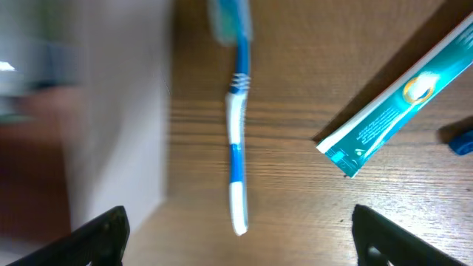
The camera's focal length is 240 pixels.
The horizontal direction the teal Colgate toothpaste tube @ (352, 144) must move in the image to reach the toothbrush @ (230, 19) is left.
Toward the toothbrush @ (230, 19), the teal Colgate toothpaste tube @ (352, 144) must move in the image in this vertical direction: up.
